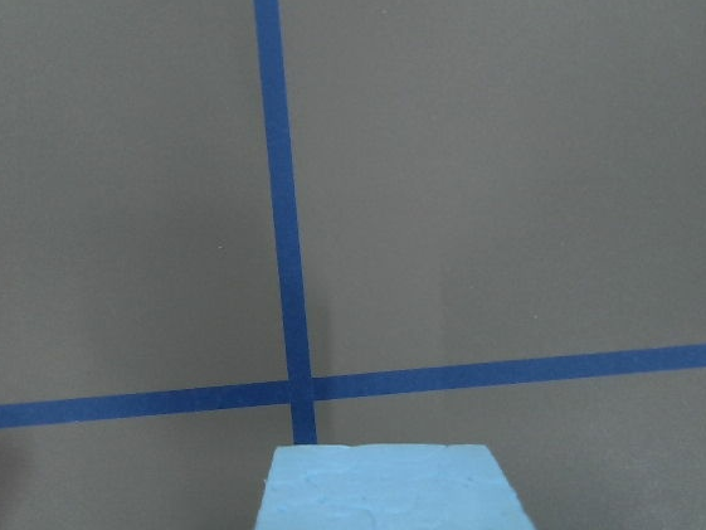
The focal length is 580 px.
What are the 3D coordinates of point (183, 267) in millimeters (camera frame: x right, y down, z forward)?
(-72, 1, 246)

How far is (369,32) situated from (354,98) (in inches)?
1.11

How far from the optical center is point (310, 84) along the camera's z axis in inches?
9.62

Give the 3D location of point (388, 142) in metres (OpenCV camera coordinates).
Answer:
(0.015, -0.051, 0.246)

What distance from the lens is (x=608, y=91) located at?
0.247 metres

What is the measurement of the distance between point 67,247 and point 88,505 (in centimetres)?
11.1

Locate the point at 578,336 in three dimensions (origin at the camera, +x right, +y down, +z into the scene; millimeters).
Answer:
(96, 31, 251)

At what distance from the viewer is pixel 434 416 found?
251 millimetres

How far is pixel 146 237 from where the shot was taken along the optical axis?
245 millimetres

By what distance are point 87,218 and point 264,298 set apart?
3.21 inches

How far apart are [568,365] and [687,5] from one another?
0.160 metres

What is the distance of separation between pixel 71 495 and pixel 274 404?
0.096 m

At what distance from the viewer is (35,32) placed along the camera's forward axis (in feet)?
0.791

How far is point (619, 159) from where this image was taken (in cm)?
24.8

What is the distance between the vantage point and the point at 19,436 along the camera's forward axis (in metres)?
0.247

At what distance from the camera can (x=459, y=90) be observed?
246mm

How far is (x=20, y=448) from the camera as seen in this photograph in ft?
0.812

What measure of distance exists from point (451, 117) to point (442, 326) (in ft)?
0.289
